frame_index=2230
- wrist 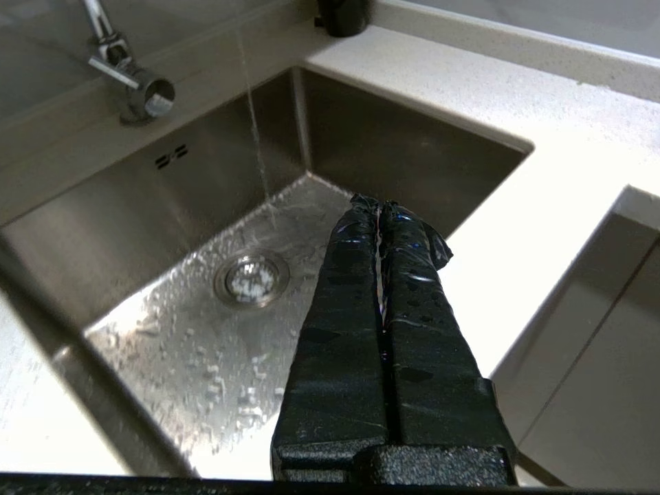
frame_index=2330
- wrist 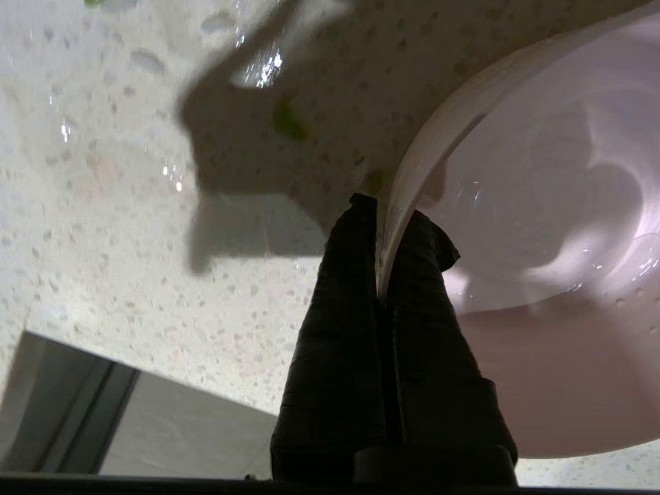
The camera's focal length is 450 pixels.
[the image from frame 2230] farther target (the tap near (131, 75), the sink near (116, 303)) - The sink.
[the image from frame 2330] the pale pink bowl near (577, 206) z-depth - 6.2 inches.
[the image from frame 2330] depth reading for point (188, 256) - 6.2 inches.
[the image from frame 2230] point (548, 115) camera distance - 21.1 inches.
